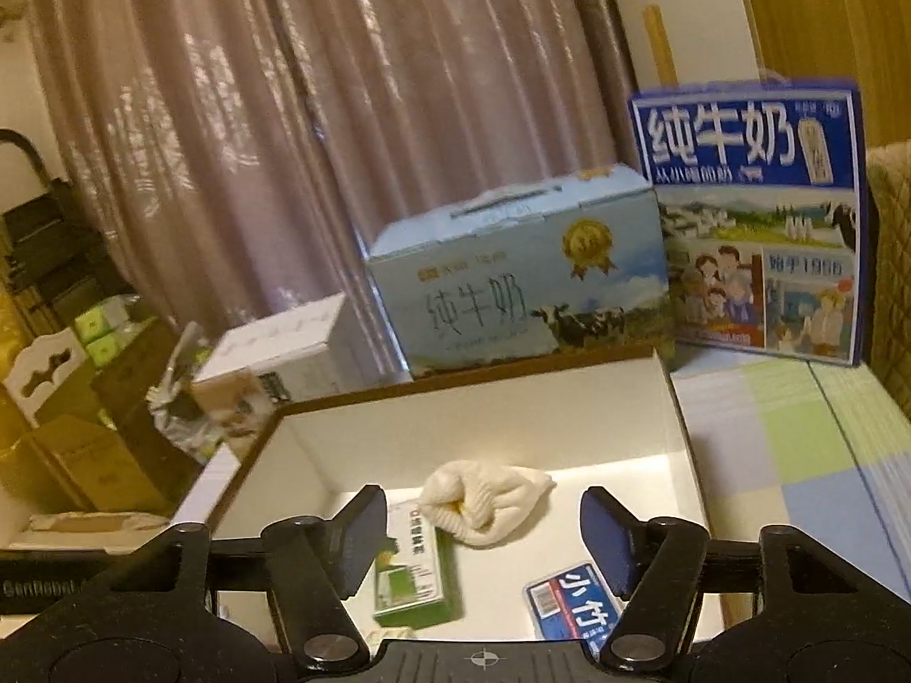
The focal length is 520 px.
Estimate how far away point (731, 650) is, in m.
0.05
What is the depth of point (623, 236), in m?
0.46
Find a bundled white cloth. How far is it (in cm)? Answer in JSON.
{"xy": [478, 501], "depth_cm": 39.7}
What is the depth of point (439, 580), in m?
0.36
